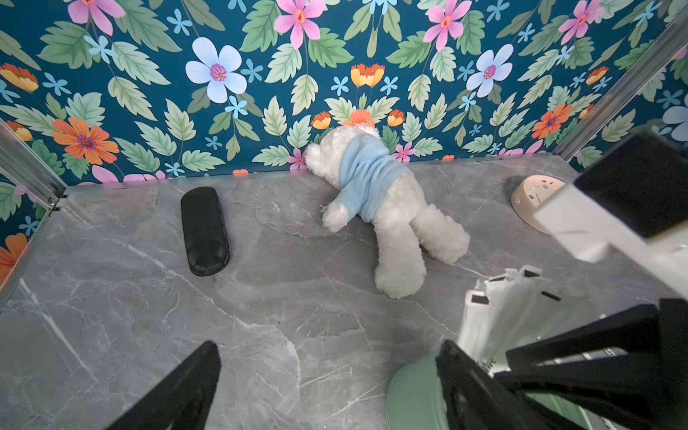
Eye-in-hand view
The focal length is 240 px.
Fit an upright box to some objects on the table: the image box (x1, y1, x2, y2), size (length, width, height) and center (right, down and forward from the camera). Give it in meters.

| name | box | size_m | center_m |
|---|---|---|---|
| white teddy bear | [305, 124, 470, 298] | [0.284, 0.167, 0.125] | [0.051, -0.019, 0.406] |

